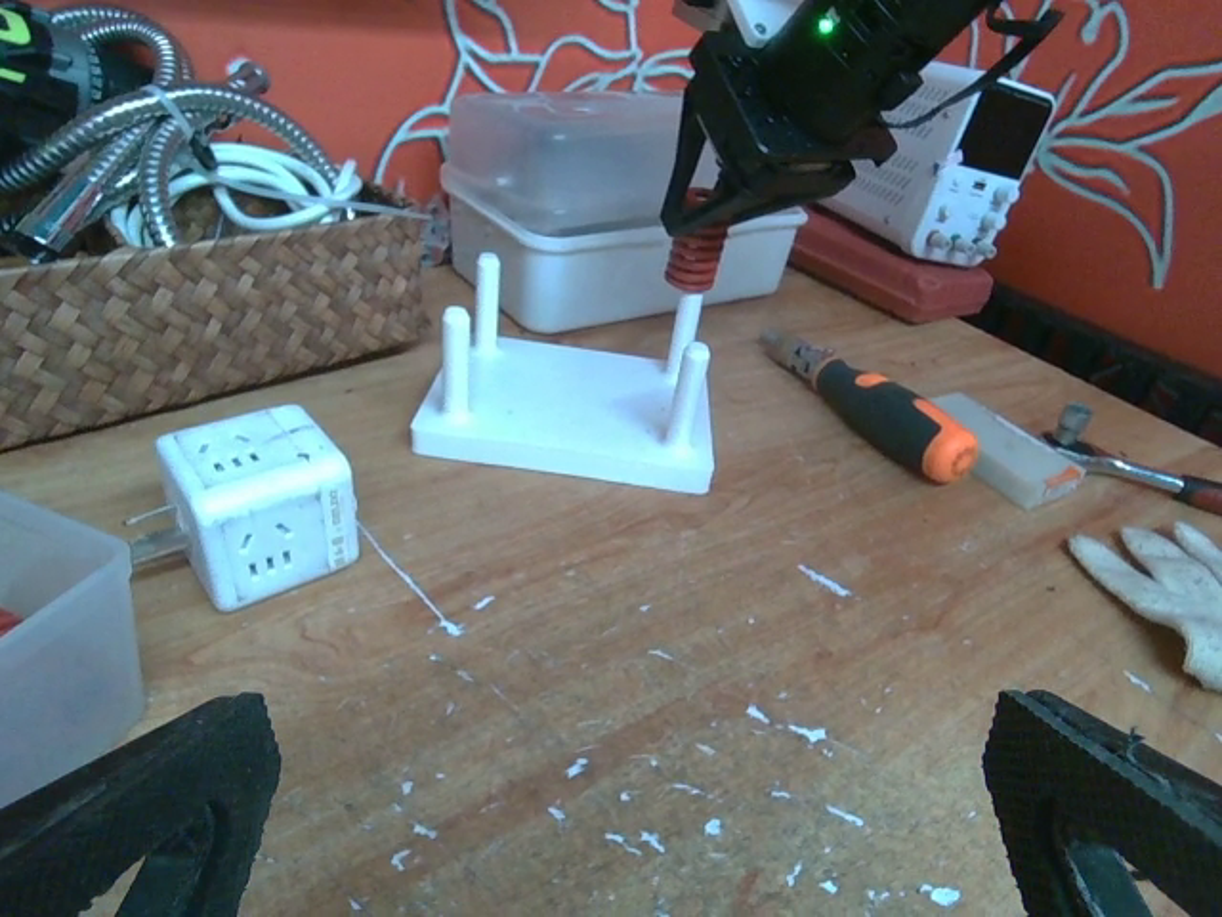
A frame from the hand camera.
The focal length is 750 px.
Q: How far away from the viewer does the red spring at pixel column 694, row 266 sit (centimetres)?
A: 42.1cm.
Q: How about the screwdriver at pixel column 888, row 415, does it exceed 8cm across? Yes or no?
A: No.
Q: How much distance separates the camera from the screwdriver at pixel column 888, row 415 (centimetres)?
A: 44.1cm.
